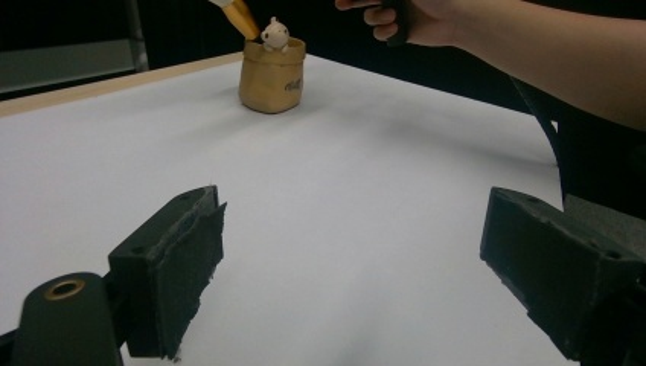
- What's the distance from my viewpoint to point [229, 203] (millimeters)? Answer in JSON.
- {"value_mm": 261}
- How far is it from the cup at [271, 75] over to point [430, 133] (millimeters)? Answer in JSON.
- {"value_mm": 207}
- How far back from the lens is the cup at [271, 75] (millimeters)? Answer in JSON.
- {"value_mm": 381}
